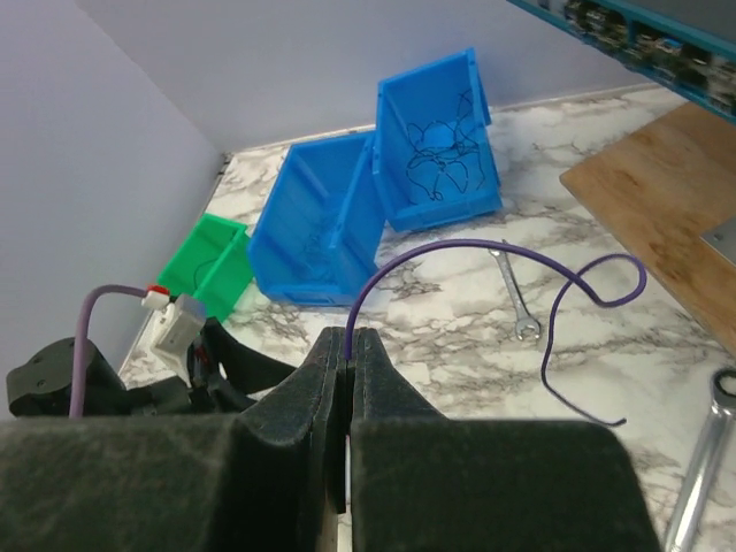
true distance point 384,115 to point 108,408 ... 51.9 centimeters.
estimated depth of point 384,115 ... 67.1 centimeters.
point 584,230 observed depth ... 55.1 centimeters.
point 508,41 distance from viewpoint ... 64.0 centimeters.
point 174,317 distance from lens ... 37.5 centimeters.
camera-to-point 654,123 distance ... 56.9 centimeters.
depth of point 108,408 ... 37.0 centimeters.
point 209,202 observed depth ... 94.0 centimeters.
